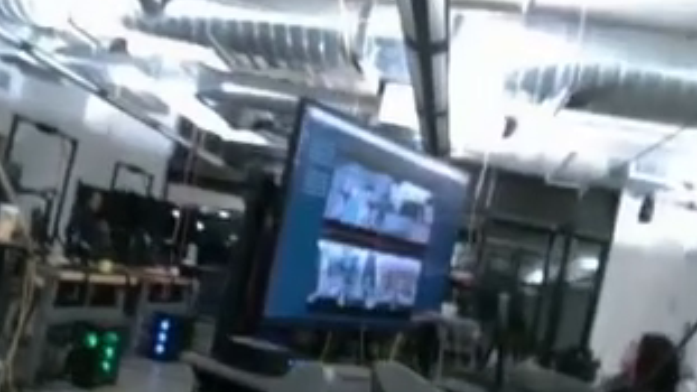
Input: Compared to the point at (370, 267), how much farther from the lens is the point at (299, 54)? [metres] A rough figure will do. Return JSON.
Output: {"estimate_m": 3.5}
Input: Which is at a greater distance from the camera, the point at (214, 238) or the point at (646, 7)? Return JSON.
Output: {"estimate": "point at (214, 238)"}
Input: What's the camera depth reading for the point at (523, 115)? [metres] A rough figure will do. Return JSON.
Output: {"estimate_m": 4.9}
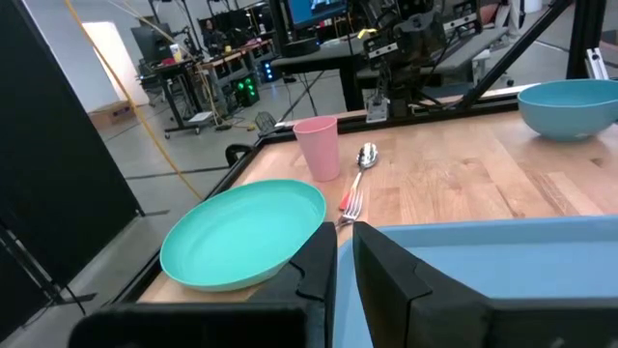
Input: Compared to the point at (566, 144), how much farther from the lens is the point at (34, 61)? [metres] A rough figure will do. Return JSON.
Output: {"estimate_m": 1.5}
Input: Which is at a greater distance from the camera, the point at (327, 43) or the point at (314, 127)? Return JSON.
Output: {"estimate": "point at (327, 43)"}
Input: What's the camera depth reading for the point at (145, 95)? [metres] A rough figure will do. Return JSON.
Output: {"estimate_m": 5.1}
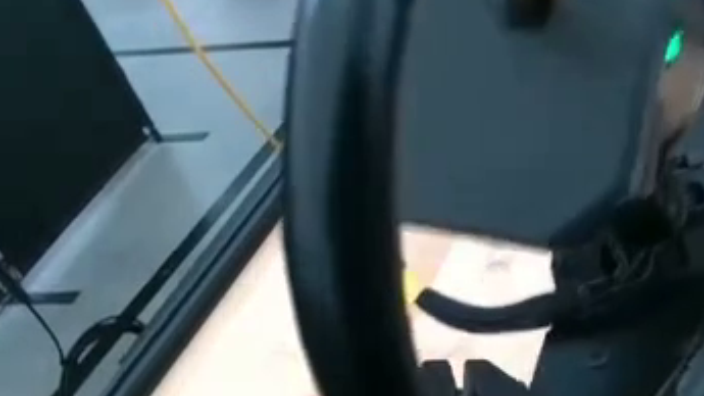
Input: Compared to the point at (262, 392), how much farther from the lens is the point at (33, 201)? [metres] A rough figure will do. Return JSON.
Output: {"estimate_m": 1.9}
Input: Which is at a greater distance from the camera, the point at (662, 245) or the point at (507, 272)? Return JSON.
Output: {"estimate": "point at (507, 272)"}
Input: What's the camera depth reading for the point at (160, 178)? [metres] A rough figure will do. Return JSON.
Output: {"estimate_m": 2.7}
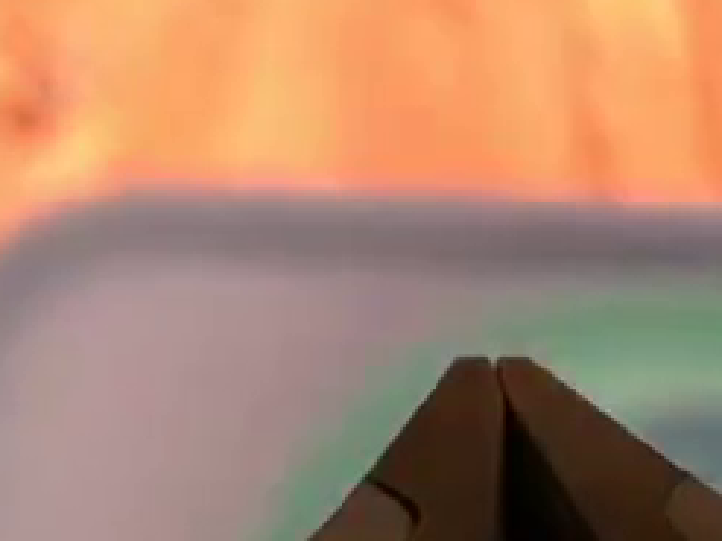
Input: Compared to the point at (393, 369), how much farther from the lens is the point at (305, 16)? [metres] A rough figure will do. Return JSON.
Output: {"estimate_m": 0.1}
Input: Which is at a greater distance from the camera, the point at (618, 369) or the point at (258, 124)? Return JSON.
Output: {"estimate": "point at (258, 124)"}
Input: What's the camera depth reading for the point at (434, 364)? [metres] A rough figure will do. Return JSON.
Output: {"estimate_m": 0.3}
